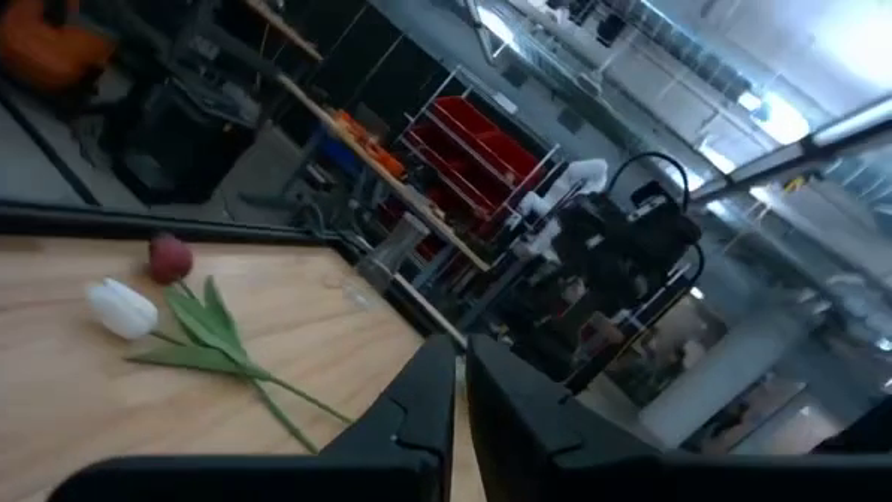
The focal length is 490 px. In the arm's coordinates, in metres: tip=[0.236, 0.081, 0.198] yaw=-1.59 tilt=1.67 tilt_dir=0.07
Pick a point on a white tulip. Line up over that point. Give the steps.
White tulip: pixel (126, 313)
Going straight down, the gripper lands: below the image
Gap right in the image ≈ -0.118 m
Gap up in the image ≈ 0.200 m
Image right, in the arm's axes = (cos(yaw), sin(yaw)) = (cos(-1.59), sin(-1.59)) = (-0.019, -1.000)
Image up, in the arm's axes = (-sin(yaw), cos(yaw)) = (1.000, -0.019)
Move = gap right * image right + gap up * image up = -0.118 * (-0.019, -1.000) + 0.200 * (1.000, -0.019) = (0.202, 0.114) m
Target = tip + move = (0.236, 0.081) + (0.202, 0.114) = (0.438, 0.195) m
Distance to move = sqrt(0.202^2 + 0.114^2) = 0.232 m
Already lined up (within 0.02 m)? 0.232 >= 0.02, so no
